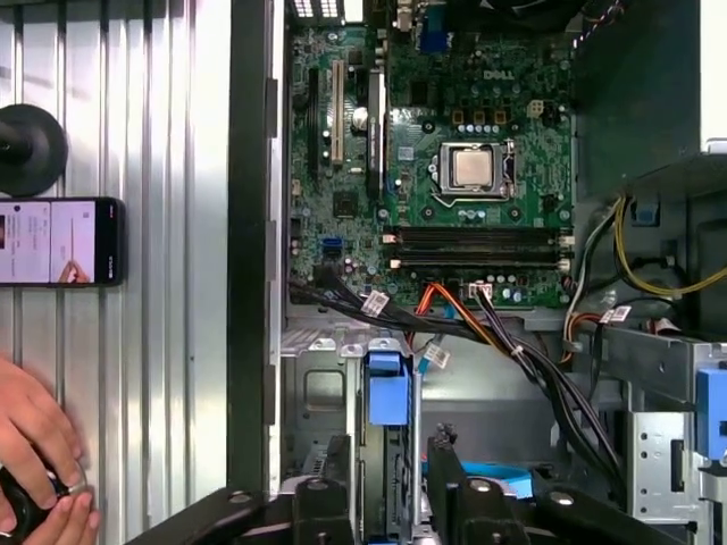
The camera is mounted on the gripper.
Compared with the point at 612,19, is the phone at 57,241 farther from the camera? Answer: yes
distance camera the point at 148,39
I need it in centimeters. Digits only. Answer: 40.8
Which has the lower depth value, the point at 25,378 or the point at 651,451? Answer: point at 651,451
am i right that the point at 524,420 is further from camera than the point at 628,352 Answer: yes
